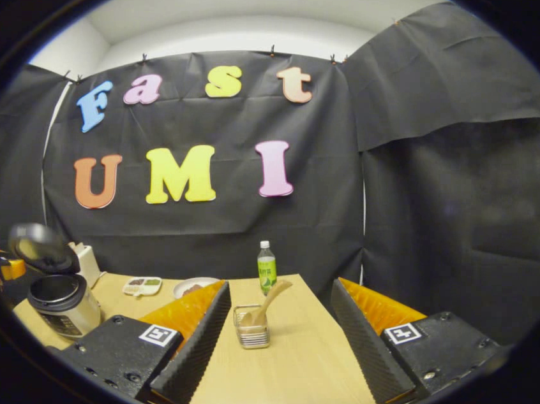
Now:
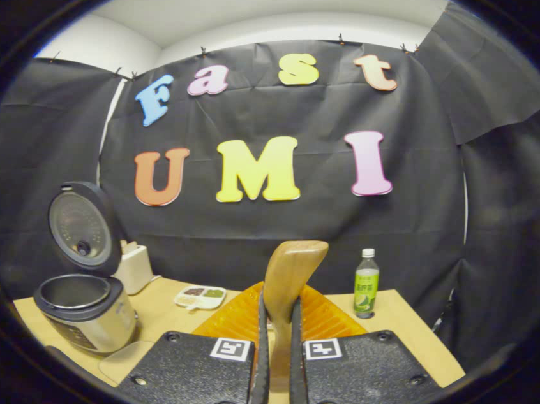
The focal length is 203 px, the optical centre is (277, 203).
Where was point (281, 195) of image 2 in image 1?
[200, 196]
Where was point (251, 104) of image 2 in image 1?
[178, 114]
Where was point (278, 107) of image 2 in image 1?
[201, 117]
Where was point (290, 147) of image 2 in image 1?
[208, 155]
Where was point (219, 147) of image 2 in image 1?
[148, 154]
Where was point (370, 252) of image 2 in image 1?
[266, 243]
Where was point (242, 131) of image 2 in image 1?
[168, 140]
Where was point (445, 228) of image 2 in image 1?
[344, 222]
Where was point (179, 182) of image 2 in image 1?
[114, 186]
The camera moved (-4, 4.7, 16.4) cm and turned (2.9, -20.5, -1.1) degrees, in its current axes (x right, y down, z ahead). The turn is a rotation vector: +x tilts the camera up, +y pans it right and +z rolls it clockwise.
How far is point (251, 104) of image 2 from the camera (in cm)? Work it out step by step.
Match in image 1: (178, 114)
Lens distortion: too large to triangulate
Depth: about 82.1 cm
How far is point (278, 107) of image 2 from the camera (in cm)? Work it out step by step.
Match in image 1: (201, 117)
Lens distortion: too large to triangulate
Depth: about 81.1 cm
